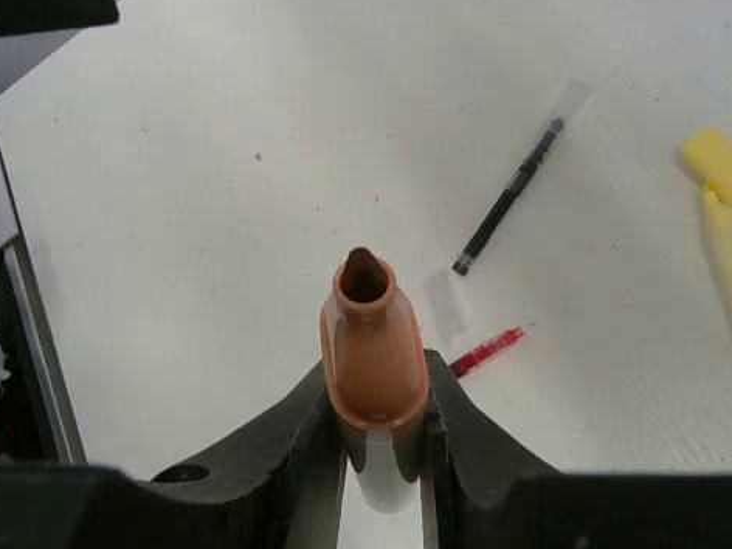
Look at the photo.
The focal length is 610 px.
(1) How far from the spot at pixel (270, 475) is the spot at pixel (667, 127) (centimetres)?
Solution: 34.5 cm
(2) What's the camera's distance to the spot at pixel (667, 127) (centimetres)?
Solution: 34.4 cm
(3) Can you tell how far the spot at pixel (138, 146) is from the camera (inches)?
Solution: 19.9 in
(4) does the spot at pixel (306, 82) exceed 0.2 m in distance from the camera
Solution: yes
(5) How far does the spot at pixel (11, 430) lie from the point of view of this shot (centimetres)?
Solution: 45.1 cm
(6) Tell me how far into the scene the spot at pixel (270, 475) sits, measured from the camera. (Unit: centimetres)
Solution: 7.6 cm
